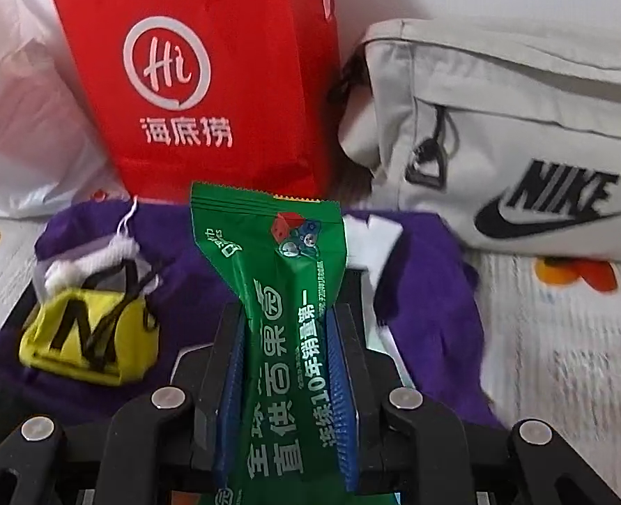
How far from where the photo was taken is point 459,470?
0.06m

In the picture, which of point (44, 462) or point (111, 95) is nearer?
point (44, 462)

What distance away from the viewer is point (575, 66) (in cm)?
25.1

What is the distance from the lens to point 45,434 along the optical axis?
63mm

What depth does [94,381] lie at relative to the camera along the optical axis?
0.27 meters

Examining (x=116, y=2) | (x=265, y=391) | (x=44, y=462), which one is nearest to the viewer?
(x=44, y=462)

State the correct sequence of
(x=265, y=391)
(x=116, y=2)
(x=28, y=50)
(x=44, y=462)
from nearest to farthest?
(x=44, y=462) → (x=265, y=391) → (x=116, y=2) → (x=28, y=50)

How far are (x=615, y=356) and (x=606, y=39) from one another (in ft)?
0.87

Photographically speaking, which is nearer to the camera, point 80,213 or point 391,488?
point 391,488

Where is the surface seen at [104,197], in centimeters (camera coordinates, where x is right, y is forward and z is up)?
(-22.9, 43.7, 5.7)

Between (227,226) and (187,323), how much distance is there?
0.699ft

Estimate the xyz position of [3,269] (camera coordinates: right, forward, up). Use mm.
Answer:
(-329, 378, -27)

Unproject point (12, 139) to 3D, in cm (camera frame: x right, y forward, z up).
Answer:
(-29.5, 34.0, 10.5)

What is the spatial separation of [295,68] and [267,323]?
23.4 cm

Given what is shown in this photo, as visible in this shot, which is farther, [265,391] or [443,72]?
[443,72]

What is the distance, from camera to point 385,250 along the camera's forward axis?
0.29 metres

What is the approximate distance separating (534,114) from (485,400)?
19.9cm

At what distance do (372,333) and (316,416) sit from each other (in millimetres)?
165

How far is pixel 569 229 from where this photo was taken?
299mm

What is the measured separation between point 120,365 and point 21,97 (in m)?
0.29

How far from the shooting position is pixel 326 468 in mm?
102

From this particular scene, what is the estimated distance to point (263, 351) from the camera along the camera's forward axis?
0.372ft

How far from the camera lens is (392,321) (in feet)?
0.92
